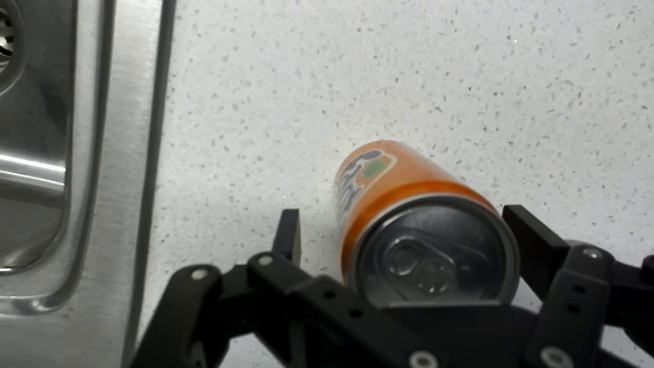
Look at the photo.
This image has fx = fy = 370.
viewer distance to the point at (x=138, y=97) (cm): 20.0
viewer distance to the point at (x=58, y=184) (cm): 31.4
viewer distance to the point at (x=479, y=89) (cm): 20.4
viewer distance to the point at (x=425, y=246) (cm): 11.9
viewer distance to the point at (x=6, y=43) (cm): 36.4
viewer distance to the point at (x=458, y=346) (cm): 8.0
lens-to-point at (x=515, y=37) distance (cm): 19.8
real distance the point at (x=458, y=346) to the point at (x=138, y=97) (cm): 19.4
